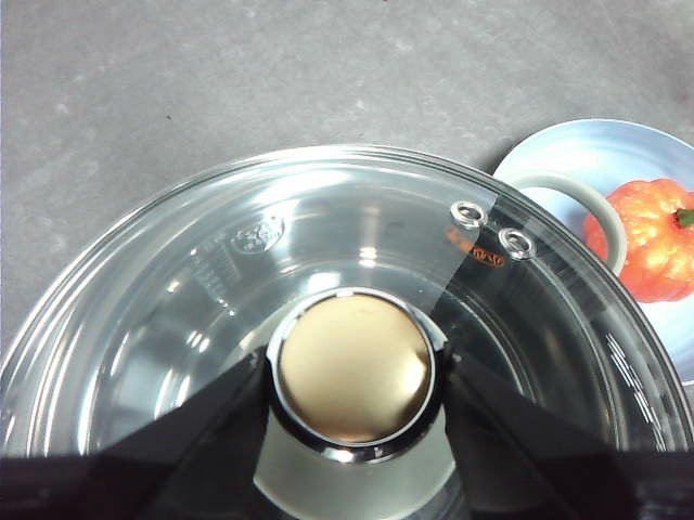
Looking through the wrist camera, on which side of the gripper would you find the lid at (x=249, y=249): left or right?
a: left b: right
a
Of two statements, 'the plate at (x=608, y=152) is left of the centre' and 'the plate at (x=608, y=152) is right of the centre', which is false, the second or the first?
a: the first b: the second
a
